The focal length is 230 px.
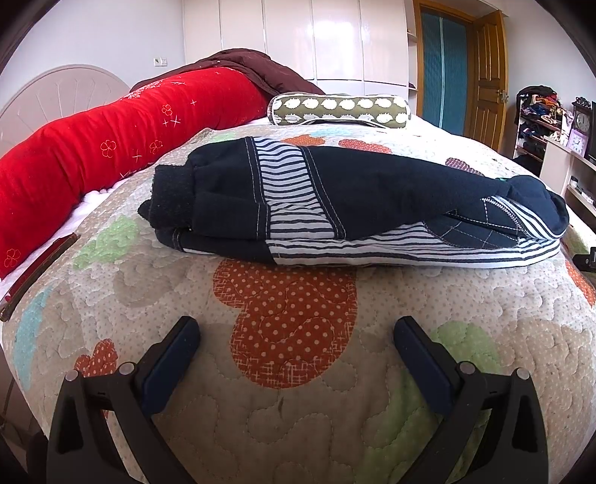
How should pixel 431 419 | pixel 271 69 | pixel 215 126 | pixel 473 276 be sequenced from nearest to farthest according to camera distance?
pixel 431 419 → pixel 473 276 → pixel 215 126 → pixel 271 69

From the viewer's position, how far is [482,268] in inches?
4.75

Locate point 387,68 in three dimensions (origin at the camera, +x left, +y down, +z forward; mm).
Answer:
(-779, -1528, 1491)

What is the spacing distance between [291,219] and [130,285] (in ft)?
0.392

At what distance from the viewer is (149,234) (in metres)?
0.175

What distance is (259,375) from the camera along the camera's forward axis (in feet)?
0.271

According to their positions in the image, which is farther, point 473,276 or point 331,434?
point 473,276

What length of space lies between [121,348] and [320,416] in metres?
0.107

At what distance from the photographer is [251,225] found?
13.6 centimetres

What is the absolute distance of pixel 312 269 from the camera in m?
0.131

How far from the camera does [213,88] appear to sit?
52.2cm

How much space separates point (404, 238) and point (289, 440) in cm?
13.2

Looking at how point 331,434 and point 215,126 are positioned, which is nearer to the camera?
point 331,434

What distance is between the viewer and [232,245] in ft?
0.443

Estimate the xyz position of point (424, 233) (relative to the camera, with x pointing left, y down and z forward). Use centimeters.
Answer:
(-8.7, -0.6, 14.3)

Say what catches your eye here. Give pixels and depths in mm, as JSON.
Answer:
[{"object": "navy pants", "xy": [335, 208], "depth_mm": 152}, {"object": "quilted bed cover", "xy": [291, 372], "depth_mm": 84}, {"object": "patterned roll pillow", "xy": [339, 108], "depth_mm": 548}, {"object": "dark red garment", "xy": [261, 67], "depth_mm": 679}, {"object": "red bolster", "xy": [111, 148], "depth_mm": 300}]

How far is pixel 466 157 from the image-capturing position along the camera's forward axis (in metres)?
0.335

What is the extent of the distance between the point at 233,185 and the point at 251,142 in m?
0.051
